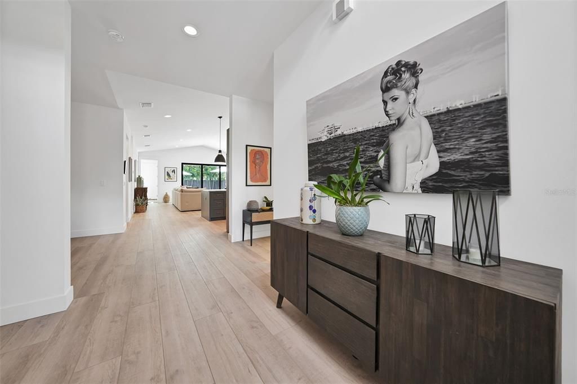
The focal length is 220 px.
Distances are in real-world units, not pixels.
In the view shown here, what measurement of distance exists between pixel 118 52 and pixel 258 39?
1.71 metres

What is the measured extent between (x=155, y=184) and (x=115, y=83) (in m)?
8.93

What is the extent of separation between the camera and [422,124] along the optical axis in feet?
3.97

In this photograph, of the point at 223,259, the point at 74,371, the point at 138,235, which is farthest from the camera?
the point at 138,235

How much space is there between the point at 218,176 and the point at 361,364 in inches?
475

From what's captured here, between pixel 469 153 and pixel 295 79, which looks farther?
pixel 295 79

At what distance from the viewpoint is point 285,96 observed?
242 cm

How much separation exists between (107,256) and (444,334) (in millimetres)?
3985

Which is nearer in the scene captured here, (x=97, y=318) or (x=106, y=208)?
(x=97, y=318)

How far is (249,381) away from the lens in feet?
3.90

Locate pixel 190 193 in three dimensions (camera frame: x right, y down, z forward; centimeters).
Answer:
(-355, 7, 806)

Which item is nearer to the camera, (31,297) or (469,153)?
(469,153)

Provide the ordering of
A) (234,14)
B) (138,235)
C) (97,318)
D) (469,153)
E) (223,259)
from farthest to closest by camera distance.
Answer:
1. (138,235)
2. (223,259)
3. (234,14)
4. (97,318)
5. (469,153)

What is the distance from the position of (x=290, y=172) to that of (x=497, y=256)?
5.63ft

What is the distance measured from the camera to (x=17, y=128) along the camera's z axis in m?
1.70

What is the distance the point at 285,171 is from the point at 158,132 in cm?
634

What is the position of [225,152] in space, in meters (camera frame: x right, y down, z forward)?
(-3.55, -2.19, 12.41)

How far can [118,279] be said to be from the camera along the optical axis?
2.43m

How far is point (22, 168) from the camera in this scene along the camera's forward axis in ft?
5.64

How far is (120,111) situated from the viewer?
4629 millimetres

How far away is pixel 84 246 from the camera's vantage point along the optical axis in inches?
144

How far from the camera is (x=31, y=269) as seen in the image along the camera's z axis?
1743 mm

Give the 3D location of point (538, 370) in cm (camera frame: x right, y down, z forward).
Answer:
(70, 50, 62)
